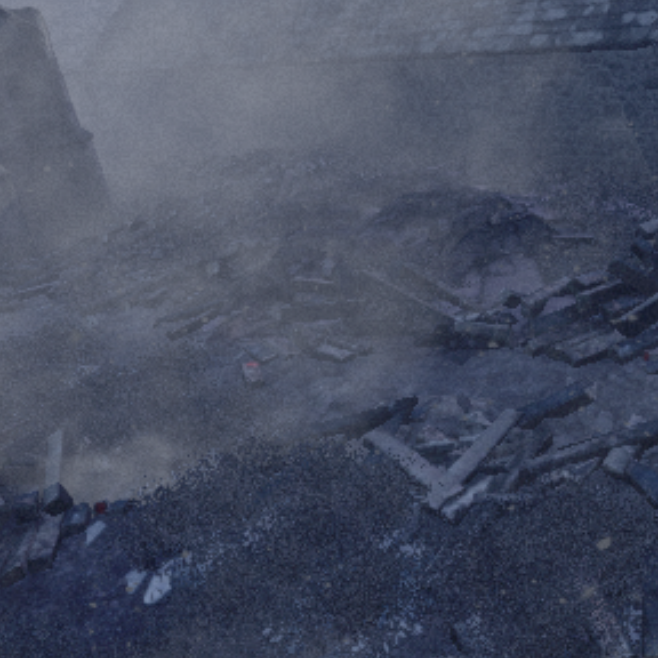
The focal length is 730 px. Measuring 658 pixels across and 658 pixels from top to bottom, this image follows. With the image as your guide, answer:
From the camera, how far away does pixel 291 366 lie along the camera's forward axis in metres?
10.1

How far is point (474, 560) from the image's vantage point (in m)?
5.82

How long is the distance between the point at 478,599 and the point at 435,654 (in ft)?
1.51

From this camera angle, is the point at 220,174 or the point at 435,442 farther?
the point at 220,174

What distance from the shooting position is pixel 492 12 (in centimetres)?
1527

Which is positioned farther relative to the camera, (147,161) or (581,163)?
(147,161)

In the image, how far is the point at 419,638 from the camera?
572 centimetres

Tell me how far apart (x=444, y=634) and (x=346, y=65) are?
57.5 feet

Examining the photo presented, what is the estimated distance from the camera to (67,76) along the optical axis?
51.1 meters

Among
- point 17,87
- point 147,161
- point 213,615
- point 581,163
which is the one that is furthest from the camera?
point 147,161

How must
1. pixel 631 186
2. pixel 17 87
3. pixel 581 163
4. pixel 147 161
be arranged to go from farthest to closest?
1. pixel 147 161
2. pixel 17 87
3. pixel 581 163
4. pixel 631 186

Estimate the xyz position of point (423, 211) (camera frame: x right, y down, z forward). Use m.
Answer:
(1.73, -2.16, 13.13)

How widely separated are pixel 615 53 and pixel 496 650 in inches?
431

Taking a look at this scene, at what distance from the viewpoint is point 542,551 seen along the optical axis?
5.50 metres

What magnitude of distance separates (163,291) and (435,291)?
5442 millimetres

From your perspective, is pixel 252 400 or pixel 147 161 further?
pixel 147 161

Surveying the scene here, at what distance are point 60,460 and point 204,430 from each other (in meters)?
1.48

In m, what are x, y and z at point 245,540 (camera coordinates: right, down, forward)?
(-0.61, 1.69, 6.76)

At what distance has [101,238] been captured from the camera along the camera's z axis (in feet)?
55.2

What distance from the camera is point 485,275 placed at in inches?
412

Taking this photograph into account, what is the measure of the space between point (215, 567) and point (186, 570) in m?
0.46

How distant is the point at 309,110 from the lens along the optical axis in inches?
912

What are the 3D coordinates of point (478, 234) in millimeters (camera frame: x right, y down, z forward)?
(2365, -1502, 11294)
